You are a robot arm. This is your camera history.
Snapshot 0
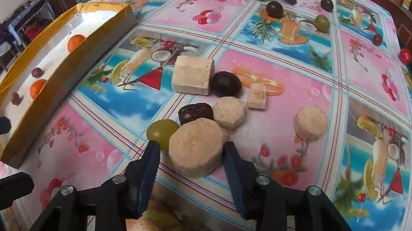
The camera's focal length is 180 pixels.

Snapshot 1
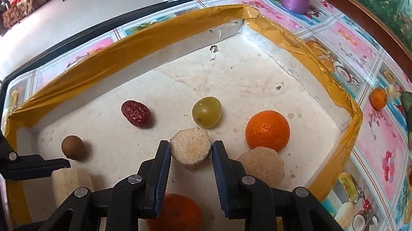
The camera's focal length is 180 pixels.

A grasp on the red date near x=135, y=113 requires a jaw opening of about 1.9cm.
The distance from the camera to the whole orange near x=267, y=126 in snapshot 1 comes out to 11.7cm.
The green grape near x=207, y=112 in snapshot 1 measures 2.5cm across.
